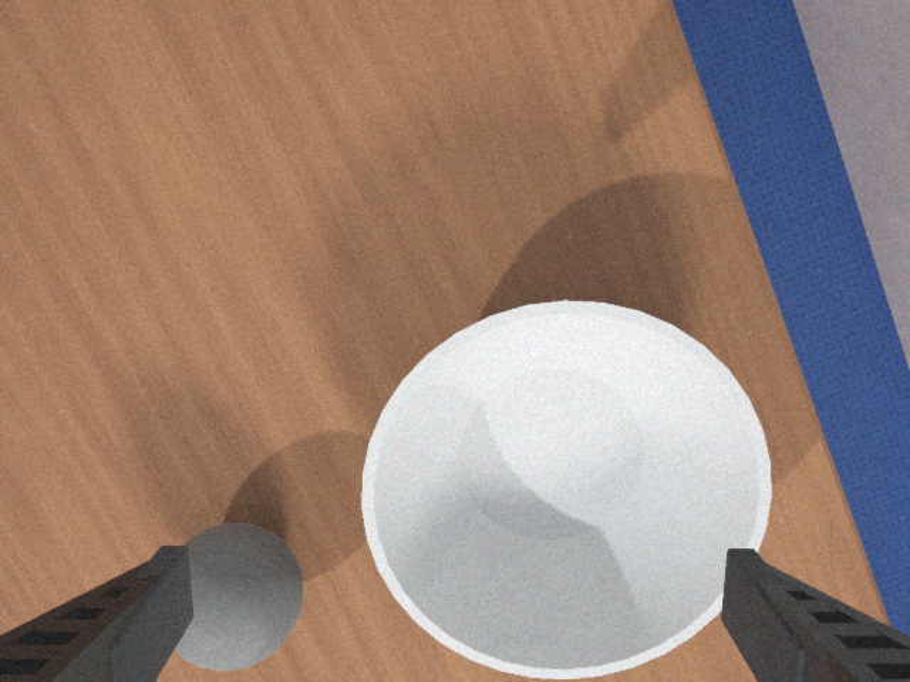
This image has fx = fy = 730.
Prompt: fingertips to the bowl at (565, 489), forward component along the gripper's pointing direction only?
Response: 90 mm along the approach axis.

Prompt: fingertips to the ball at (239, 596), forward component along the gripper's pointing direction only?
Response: 59 mm along the approach axis.

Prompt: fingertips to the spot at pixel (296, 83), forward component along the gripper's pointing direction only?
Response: 93 mm along the approach axis.

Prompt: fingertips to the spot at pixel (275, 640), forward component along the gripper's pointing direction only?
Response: 63 mm along the approach axis.

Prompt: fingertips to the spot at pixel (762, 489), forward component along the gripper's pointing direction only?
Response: 59 mm along the approach axis.

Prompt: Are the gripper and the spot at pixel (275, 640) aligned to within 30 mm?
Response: no

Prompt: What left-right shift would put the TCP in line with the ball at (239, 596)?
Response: About 57 mm to the left, I think.

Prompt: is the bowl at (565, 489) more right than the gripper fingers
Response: yes

